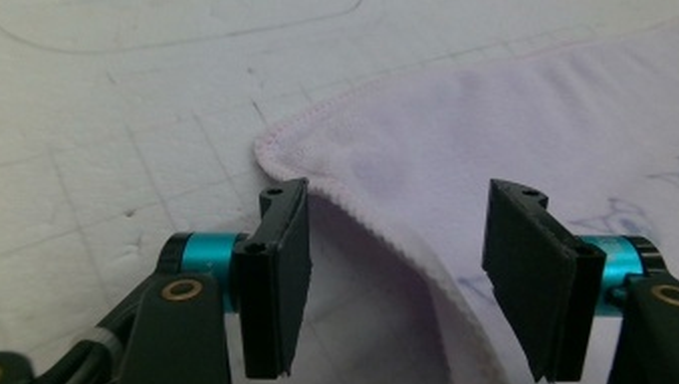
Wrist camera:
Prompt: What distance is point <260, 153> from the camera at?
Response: 13.6 cm.

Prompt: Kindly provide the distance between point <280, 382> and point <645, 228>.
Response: 15.9 cm.

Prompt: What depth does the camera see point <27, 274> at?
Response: 10.1 cm.

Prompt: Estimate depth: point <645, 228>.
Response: 17.3 cm.

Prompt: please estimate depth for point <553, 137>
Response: 18.7 cm.

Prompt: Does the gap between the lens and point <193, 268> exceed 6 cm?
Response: Yes.

